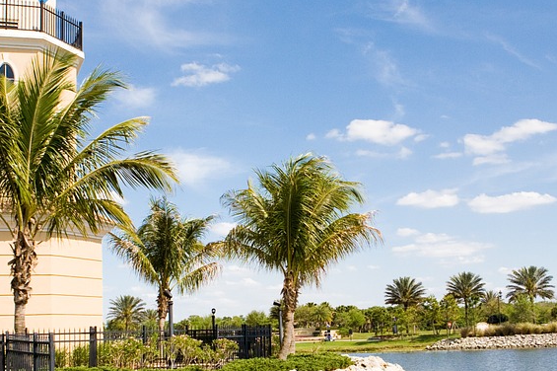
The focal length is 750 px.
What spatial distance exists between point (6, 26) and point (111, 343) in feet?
31.8

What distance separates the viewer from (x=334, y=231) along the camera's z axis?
25.5m

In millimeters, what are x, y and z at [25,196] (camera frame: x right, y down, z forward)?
(-5474, 259, 16093)

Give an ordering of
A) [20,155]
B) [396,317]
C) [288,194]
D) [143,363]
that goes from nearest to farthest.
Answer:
[20,155] → [143,363] → [288,194] → [396,317]

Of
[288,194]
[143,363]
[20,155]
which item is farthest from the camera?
[288,194]

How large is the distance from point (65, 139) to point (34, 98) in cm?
115

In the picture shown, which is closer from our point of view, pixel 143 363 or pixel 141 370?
pixel 141 370

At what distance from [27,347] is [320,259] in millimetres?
12505

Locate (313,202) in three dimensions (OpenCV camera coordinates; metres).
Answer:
(1.16, 0.60, 24.83)

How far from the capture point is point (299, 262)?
82.8 feet

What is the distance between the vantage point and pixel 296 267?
25.3 m

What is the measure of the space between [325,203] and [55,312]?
9434 millimetres

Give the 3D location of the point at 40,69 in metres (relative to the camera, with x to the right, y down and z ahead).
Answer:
(-5.37, -2.59, 16.99)

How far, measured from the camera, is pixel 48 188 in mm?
16563

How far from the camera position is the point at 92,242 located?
2225cm

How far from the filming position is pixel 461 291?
77.1m

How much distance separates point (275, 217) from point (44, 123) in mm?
10252

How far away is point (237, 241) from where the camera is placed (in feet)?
86.3

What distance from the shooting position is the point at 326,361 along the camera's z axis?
2480 centimetres

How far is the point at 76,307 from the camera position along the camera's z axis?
70.3ft

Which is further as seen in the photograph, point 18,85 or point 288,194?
point 288,194

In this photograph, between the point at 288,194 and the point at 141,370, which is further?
the point at 288,194

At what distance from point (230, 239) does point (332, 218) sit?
12.2 ft
